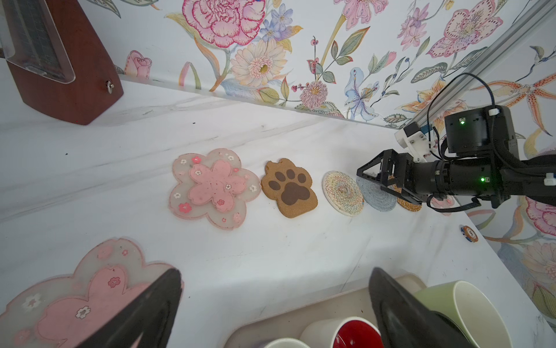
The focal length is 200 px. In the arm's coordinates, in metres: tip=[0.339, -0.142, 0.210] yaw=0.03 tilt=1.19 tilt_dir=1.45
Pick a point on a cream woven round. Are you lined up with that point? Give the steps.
Cream woven round: pixel (342, 192)
Spot straight below the gripper: (218, 320)
Error right in the image ≈ 0.234 m
Error up in the image ≈ 0.218 m
Image right, in the arm's axes = (cos(yaw), sin(yaw)) = (cos(0.03), sin(0.03)) = (1.000, 0.030)
Image up, in the arm's axes = (-sin(yaw), cos(yaw)) = (-0.030, 1.000)
Move = error right × image right + error up × image up = 0.234 × (1.000, 0.030) + 0.218 × (-0.030, 1.000) = (0.227, 0.225) m
Target = tip + move = (0.339, -0.142) + (0.227, 0.225) = (0.566, 0.083) m
Distance to move = √(0.227² + 0.225²) = 0.320 m
Lined up (within 0.02 m)? 0.320 ≥ 0.02, so no
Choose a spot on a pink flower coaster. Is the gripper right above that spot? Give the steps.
Pink flower coaster: pixel (213, 191)
Spot straight below the gripper: (218, 320)
Error right in the image ≈ -0.037 m
Error up in the image ≈ 0.165 m
Image right, in the arm's axes = (cos(yaw), sin(yaw)) = (cos(0.03), sin(0.03)) = (1.000, 0.030)
Image up, in the arm's axes = (-sin(yaw), cos(yaw)) = (-0.030, 1.000)
Move = error right × image right + error up × image up = -0.037 × (1.000, 0.030) + 0.165 × (-0.030, 1.000) = (-0.042, 0.164) m
Target = tip + move = (0.339, -0.142) + (-0.042, 0.164) = (0.297, 0.022) m
Distance to move = √((-0.042)² + 0.164²) = 0.169 m
Lined up (within 0.02 m)? 0.169 ≥ 0.02, so no
